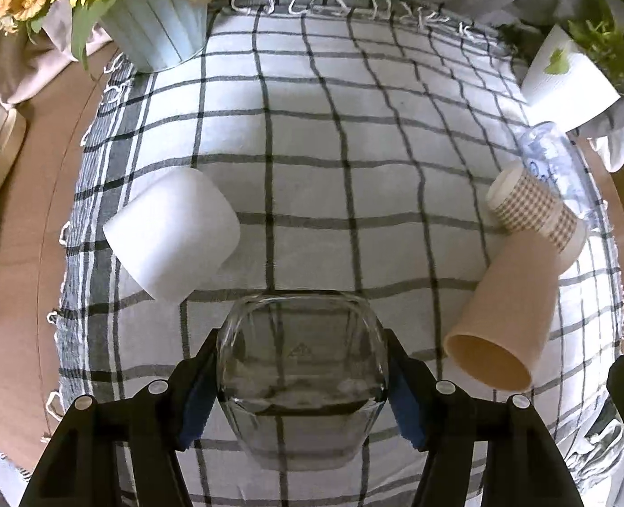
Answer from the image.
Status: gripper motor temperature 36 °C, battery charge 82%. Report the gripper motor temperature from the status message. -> 36 °C
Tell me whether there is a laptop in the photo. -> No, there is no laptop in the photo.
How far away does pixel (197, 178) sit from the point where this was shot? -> Pixel (197, 178) lies at roughly 139mm from the camera.
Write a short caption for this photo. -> Gripper holding a clear container over a checked cloth
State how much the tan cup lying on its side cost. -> The photo can't show what the cup cost, so I can't tell.
